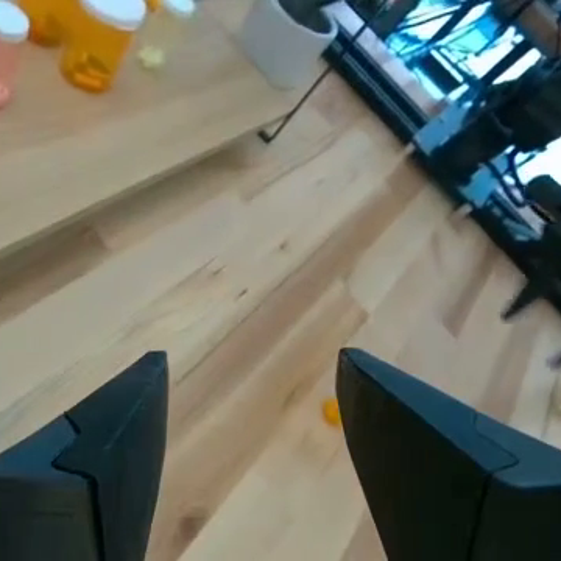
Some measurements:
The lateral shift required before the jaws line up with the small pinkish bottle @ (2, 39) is 4.9 in left.
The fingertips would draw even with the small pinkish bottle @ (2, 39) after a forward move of 8.4 in.
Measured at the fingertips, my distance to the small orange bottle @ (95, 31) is 11.8 in.
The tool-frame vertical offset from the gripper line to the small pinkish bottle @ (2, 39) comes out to 3.5 in up.
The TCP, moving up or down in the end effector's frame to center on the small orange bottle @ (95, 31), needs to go 3.9 in up.
